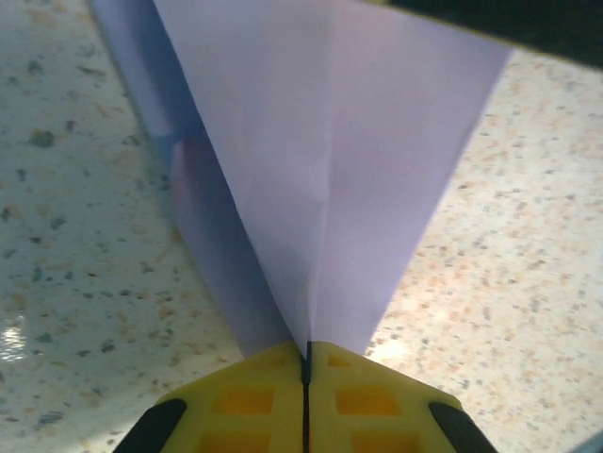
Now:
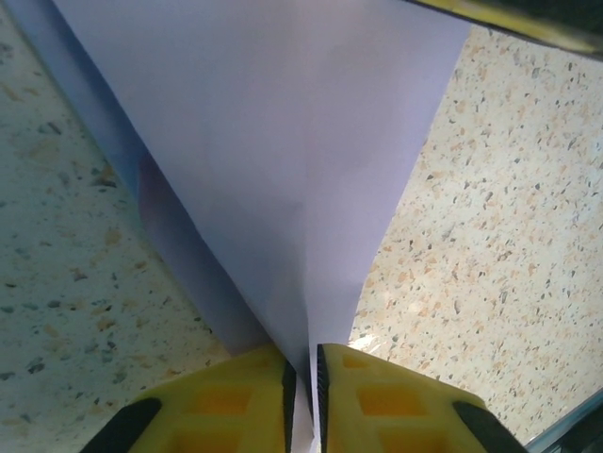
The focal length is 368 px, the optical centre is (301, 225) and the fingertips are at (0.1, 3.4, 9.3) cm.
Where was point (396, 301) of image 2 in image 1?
[427, 305]
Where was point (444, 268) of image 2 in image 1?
[474, 274]
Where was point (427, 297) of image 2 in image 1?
[457, 302]
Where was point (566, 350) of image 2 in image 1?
[600, 363]
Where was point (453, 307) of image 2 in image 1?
[483, 313]
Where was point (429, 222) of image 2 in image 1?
[461, 229]
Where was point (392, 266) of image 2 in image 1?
[424, 271]
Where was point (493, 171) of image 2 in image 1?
[525, 181]
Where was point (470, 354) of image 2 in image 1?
[500, 361]
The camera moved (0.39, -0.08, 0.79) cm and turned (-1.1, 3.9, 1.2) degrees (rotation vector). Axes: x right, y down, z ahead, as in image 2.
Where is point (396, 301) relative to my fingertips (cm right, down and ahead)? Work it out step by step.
Same point in image 1: (427, 305)
Lens distortion: small
With the camera's turn undone = (427, 305) rotated by (1.1, -3.9, -1.2) degrees = (401, 294)
Parallax in y = 294 − 301 = -7 px, too small to triangulate
Depth by eye ≈ 11.5 cm
Right of the camera = (x − centre x) × depth ÷ focal length = (396 − 301) × 11.5 ÷ 368 = 3.0 cm
Down from the camera = (y − centre y) × depth ÷ focal length = (301 − 225) × 11.5 ÷ 368 = 2.4 cm
From the fingertips = (right, down, depth) − fingertips = (3.0, 2.4, 11.5) − (0.1, 3.4, 9.3) = (2.9, -1.0, 2.2) cm
Between the fingers? no
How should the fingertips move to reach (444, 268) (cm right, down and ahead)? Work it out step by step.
Same point in image 1: (474, 274)
Lens distortion: small
With the camera's turn undone = (474, 274) rotated by (1.1, -3.9, -1.2) degrees = (445, 262)
Parallax in y = 262 − 268 = -6 px, too small to triangulate
Depth by eye ≈ 12.1 cm
Right of the camera = (x − centre x) × depth ÷ focal length = (444 − 301) × 12.1 ÷ 368 = 4.7 cm
Down from the camera = (y − centre y) × depth ÷ focal length = (268 − 225) × 12.1 ÷ 368 = 1.4 cm
From the fingertips = (right, down, depth) − fingertips = (4.7, 1.4, 12.1) − (0.1, 3.4, 9.3) = (4.6, -2.0, 2.8) cm
Between the fingers? no
